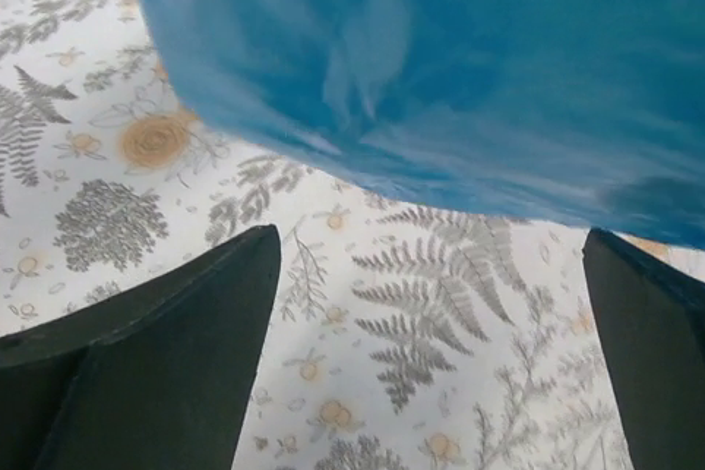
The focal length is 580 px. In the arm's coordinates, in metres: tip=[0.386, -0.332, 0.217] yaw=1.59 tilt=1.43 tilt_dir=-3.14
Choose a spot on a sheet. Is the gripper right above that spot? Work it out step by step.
Sheet: pixel (435, 365)
Where the gripper would land: (386, 389)
Gap right in the image: about 0.026 m
Gap up in the image: about 0.013 m
Image right, in the arm's axes = (cos(yaw), sin(yaw)) = (cos(1.59), sin(1.59)) = (-0.019, 1.000)
Image up, in the arm's axes = (-sin(yaw), cos(yaw)) = (-1.000, -0.019)
Move = gap right * image right + gap up * image up = 0.026 * (-0.019, 1.000) + 0.013 * (-1.000, -0.019) = (-0.013, 0.026) m
Target = tip + move = (0.386, -0.332) + (-0.013, 0.026) = (0.373, -0.306) m
Length of the move = sqrt((-0.013)^2 + 0.026^2) = 0.029 m
Lined up (within 0.02 m)? 0.029 >= 0.02, so no
